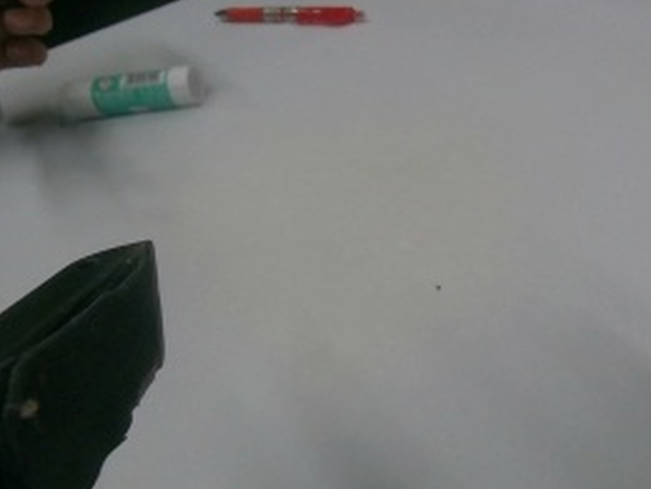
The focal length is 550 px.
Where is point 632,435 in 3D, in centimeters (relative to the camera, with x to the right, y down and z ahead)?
(8.8, 5.5, 15.1)

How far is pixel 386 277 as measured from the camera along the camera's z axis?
0.717ft

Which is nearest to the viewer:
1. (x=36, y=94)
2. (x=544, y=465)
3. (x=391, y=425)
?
(x=544, y=465)

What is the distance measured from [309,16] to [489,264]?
0.300m

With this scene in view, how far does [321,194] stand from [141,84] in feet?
0.565

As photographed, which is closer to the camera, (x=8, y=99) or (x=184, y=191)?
(x=184, y=191)

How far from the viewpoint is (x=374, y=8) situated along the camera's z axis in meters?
0.427

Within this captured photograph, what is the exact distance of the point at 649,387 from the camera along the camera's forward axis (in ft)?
0.522

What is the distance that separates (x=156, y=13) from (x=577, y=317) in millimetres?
500

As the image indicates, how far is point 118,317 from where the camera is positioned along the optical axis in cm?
7.6

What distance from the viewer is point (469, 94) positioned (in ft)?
0.992

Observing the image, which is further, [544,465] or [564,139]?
[564,139]

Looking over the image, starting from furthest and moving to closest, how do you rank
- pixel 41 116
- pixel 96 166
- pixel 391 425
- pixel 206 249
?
pixel 41 116 > pixel 96 166 > pixel 206 249 > pixel 391 425

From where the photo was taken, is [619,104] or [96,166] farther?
[96,166]

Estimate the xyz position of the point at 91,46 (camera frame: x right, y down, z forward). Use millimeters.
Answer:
(-212, -180, 507)

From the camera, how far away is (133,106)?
1.221ft

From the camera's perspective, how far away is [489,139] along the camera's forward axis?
0.267 meters

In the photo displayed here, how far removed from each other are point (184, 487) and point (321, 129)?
0.201 metres

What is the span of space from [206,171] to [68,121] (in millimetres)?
150

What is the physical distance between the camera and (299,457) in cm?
17.4

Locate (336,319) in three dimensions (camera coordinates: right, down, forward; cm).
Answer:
(0.5, 2.9, 21.0)

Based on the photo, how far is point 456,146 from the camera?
0.883 ft
